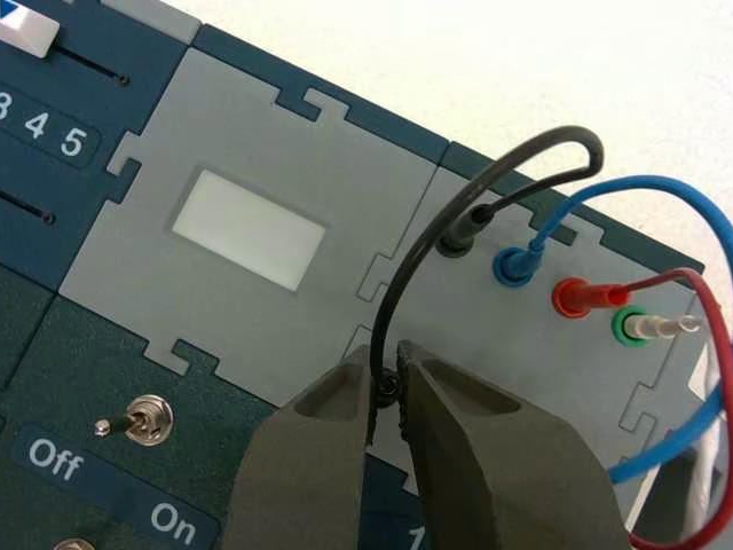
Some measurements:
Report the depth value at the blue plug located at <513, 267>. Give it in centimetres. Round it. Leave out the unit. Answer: 16
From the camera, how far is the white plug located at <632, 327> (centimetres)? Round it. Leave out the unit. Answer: 16
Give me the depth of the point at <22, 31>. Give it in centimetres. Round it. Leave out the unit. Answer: 16
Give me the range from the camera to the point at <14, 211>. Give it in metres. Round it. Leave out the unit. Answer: 0.17
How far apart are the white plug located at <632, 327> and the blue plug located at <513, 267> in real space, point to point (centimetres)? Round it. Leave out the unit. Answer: 5
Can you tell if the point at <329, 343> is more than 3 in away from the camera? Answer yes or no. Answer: Yes.
